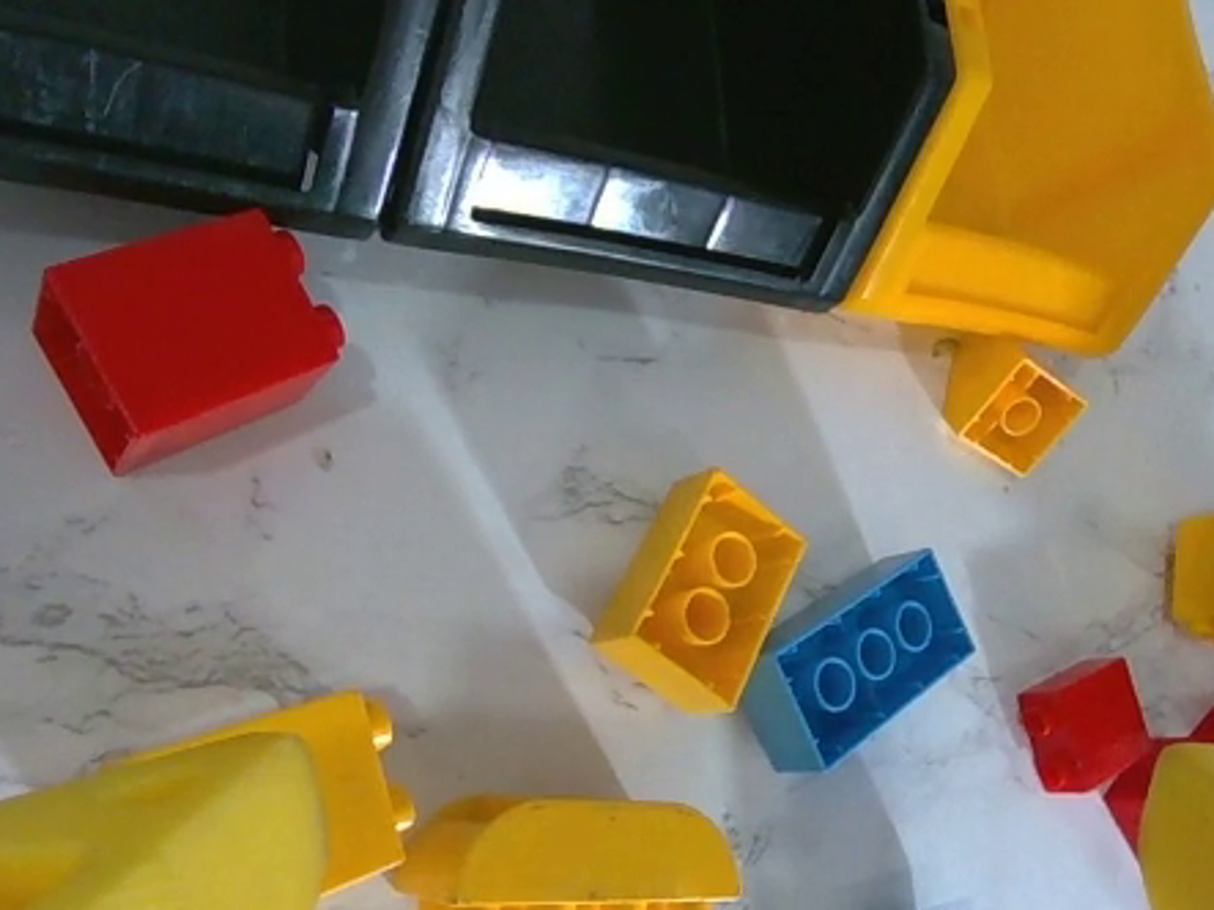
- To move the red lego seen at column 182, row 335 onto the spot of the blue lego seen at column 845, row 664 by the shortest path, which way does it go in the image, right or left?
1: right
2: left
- 1: right
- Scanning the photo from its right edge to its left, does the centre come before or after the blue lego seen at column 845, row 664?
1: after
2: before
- 1: after
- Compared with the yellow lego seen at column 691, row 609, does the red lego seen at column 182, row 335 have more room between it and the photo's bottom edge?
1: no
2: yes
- 2: yes
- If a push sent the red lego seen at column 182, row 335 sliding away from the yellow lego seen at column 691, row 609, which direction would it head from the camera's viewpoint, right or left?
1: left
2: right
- 1: left
